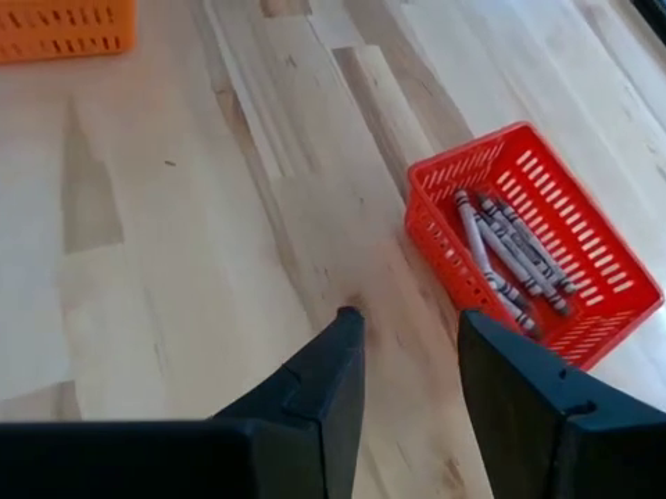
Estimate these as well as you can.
Prompt: The orange basket at pixel (4, 29) — left of the gripper or not? Return a boolean.
Response: True

Prompt: how far do the fingers have to go forward to get to the orange basket at pixel (4, 29)
I need it in centimeters. Tell me briefly.
Response: Still 19.7 centimetres.

